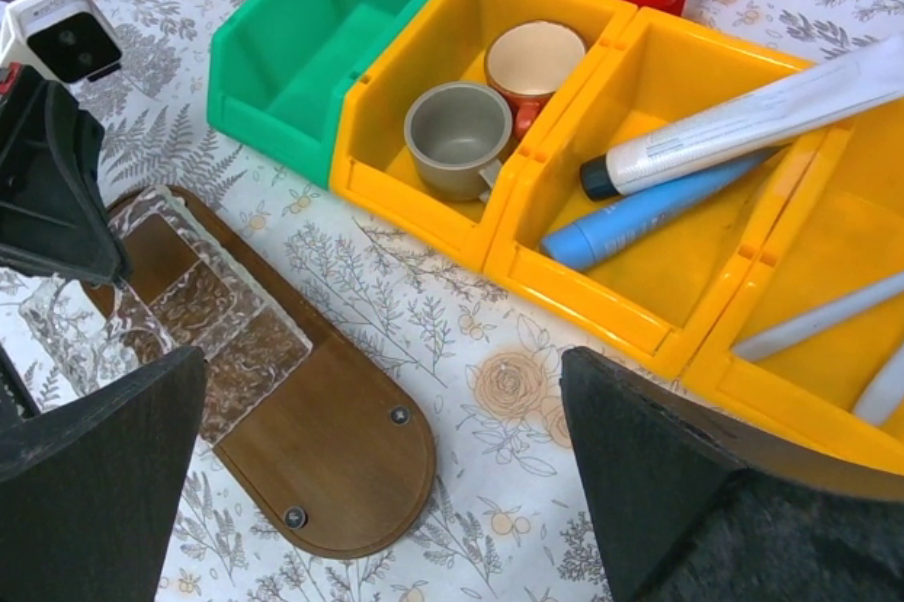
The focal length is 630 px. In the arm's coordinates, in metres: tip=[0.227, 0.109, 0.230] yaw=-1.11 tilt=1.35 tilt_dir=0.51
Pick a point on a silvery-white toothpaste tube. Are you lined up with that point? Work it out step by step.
Silvery-white toothpaste tube: at (878, 73)
Spot straight below the gripper: (467, 497)
Error right in the image ~ 0.212 m
Error up in the image ~ 0.169 m
Image right, in the arm's axes = (cos(yaw), sin(yaw)) = (cos(-1.11), sin(-1.11)) = (0.445, -0.896)
Image up, in the arm's axes = (-sin(yaw), cos(yaw)) = (0.896, 0.445)
Move = error right * image right + error up * image up = 0.212 * (0.445, -0.896) + 0.169 * (0.896, 0.445) = (0.246, -0.115) m
New position = tip + move = (0.227, 0.109) + (0.246, -0.115) = (0.473, -0.006) m
Length of the move = sqrt(0.246**2 + (-0.115)**2) = 0.272 m
Lined up (within 0.02 m)? 0.272 >= 0.02, so no
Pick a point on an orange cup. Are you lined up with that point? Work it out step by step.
Orange cup: at (535, 55)
Spot straight below the gripper: (467, 497)
Error right in the image ~ 0.064 m
Error up in the image ~ 0.255 m
Image right, in the arm's axes = (cos(yaw), sin(yaw)) = (cos(-1.11), sin(-1.11)) = (0.445, -0.896)
Image up, in the arm's axes = (-sin(yaw), cos(yaw)) = (0.896, 0.445)
Move = error right * image right + error up * image up = 0.064 * (0.445, -0.896) + 0.255 * (0.896, 0.445) = (0.257, 0.056) m
New position = tip + move = (0.227, 0.109) + (0.257, 0.056) = (0.484, 0.165) m
Length of the move = sqrt(0.257**2 + 0.056**2) = 0.263 m
Lined up (within 0.02 m)? 0.263 >= 0.02, so no
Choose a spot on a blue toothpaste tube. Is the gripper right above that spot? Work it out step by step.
Blue toothpaste tube: at (595, 237)
Spot straight below the gripper: (467, 497)
Error right in the image ~ 0.084 m
Error up in the image ~ 0.136 m
Image right, in the arm's axes = (cos(yaw), sin(yaw)) = (cos(-1.11), sin(-1.11)) = (0.445, -0.896)
Image up, in the arm's axes = (-sin(yaw), cos(yaw)) = (0.896, 0.445)
Move = error right * image right + error up * image up = 0.084 * (0.445, -0.896) + 0.136 * (0.896, 0.445) = (0.159, -0.015) m
New position = tip + move = (0.227, 0.109) + (0.159, -0.015) = (0.386, 0.094) m
Length of the move = sqrt(0.159**2 + (-0.015)**2) = 0.160 m
Lined up (within 0.02 m)? 0.160 >= 0.02, so no
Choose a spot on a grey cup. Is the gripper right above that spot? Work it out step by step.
Grey cup: at (458, 118)
Spot straight below the gripper: (467, 497)
Error right in the image ~ 0.011 m
Error up in the image ~ 0.228 m
Image right, in the arm's axes = (cos(yaw), sin(yaw)) = (cos(-1.11), sin(-1.11)) = (0.445, -0.896)
Image up, in the arm's axes = (-sin(yaw), cos(yaw)) = (0.896, 0.445)
Move = error right * image right + error up * image up = 0.011 * (0.445, -0.896) + 0.228 * (0.896, 0.445) = (0.209, 0.092) m
New position = tip + move = (0.227, 0.109) + (0.209, 0.092) = (0.436, 0.201) m
Length of the move = sqrt(0.209**2 + 0.092**2) = 0.228 m
Lined up (within 0.02 m)? 0.228 >= 0.02, so no
